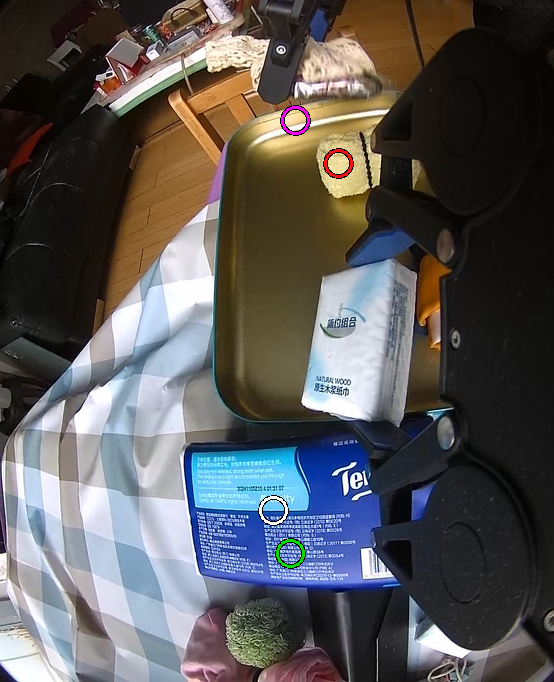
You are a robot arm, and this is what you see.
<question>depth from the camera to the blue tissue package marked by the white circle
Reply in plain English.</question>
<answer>In camera coordinates, the blue tissue package marked by the white circle has a depth of 16.1 centimetres.</answer>
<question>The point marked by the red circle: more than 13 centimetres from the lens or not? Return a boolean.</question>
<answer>True</answer>
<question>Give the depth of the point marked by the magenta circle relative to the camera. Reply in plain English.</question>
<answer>The estimated depth of the point marked by the magenta circle from the camera is 28.4 centimetres.</answer>
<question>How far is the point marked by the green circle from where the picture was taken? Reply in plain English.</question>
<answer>The z-distance from the camera to the point marked by the green circle is 15.1 centimetres.</answer>
